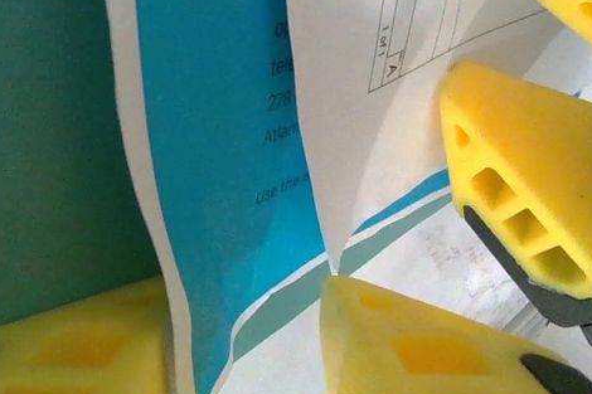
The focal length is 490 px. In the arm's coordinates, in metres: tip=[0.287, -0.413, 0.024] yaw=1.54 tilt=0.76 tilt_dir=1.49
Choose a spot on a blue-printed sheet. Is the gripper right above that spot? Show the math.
Blue-printed sheet: at (209, 98)
Spot straight below the gripper: (235, 281)
Offset right in the image ≈ -0.004 m
Offset up in the image ≈ 0.042 m
Image right, in the arm's axes = (cos(yaw), sin(yaw)) = (cos(1.54), sin(1.54)) = (0.031, 1.000)
Image up, in the arm's axes = (-sin(yaw), cos(yaw)) = (-1.000, 0.031)
Move = offset right · image right + offset up · image up = -0.004 · (0.031, 1.000) + 0.042 · (-1.000, 0.031) = (-0.042, -0.003) m
Target = tip + move = (0.287, -0.413) + (-0.042, -0.003) = (0.245, -0.416) m
Distance to move = √((-0.042)² + (-0.003)²) = 0.042 m
Lined up (within 0.02 m)? 0.042 ≥ 0.02, so no
